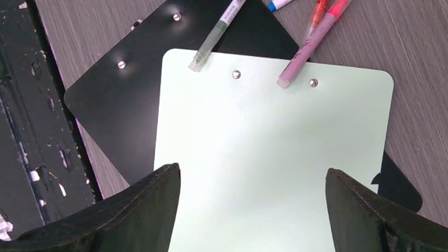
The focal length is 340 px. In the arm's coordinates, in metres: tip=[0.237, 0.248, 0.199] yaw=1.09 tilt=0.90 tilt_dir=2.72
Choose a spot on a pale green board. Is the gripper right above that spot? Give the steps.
Pale green board: pixel (256, 137)
Spot straight below the gripper: (267, 156)
Offset right in the image ≈ -0.010 m
Offset up in the image ≈ 0.019 m
Image right, in the arm's axes = (cos(yaw), sin(yaw)) = (cos(1.09), sin(1.09)) = (0.462, 0.887)
Image up, in the arm's axes = (-sin(yaw), cos(yaw)) = (-0.887, 0.462)
Move = offset right · image right + offset up · image up = -0.010 · (0.462, 0.887) + 0.019 · (-0.887, 0.462) = (-0.021, 0.000) m
Target = tip + move = (0.237, 0.248) + (-0.021, 0.000) = (0.216, 0.248) m
Distance to move = √((-0.021)² + 0.000²) = 0.021 m
Lined up (within 0.02 m)? 0.021 ≥ 0.02, so no
